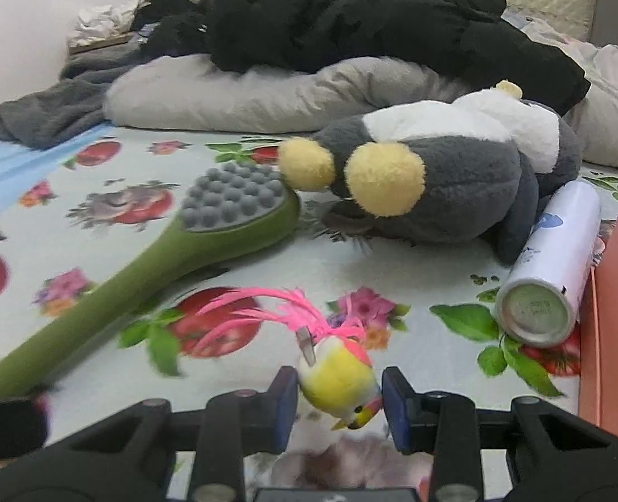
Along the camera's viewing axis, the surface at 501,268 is 326 millimetres out.
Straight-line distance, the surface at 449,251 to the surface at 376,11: 375 millimetres.
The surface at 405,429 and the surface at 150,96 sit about 626 millimetres from each other.
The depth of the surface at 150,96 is 582 millimetres.
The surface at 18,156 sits 553 millimetres from the camera.
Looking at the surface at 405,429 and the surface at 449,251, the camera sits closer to the surface at 405,429.
